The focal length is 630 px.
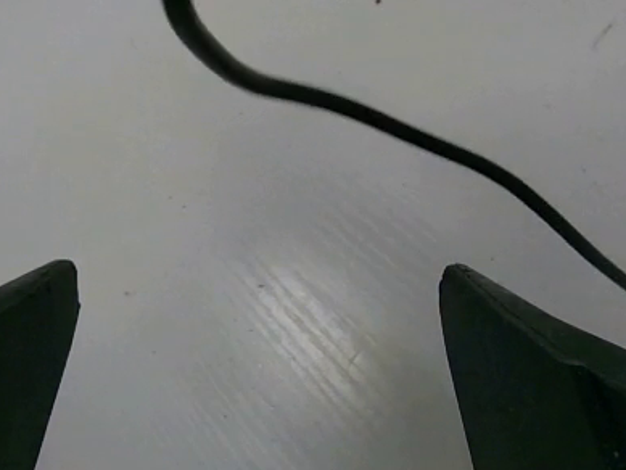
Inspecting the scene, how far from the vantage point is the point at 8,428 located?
11.3cm

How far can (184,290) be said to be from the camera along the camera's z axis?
0.260 meters

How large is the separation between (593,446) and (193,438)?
17.6cm

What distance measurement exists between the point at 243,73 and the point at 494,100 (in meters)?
0.121

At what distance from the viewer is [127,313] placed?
0.261 metres

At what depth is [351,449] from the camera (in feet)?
0.711

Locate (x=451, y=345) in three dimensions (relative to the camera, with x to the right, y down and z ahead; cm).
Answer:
(3.1, 2.4, 14.5)

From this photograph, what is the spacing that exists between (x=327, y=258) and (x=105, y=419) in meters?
0.106

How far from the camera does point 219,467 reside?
0.224 metres

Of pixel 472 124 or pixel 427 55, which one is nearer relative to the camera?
pixel 472 124

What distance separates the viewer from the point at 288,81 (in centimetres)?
30.0

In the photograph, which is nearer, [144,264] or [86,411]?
[86,411]

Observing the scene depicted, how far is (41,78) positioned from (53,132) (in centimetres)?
4.6

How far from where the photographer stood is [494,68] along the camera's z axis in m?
0.275

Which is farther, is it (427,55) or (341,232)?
(427,55)

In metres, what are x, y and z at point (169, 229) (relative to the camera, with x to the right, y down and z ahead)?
(-0.063, -0.003, 0.276)

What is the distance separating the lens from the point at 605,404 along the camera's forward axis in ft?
0.252

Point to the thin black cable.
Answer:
(393,131)
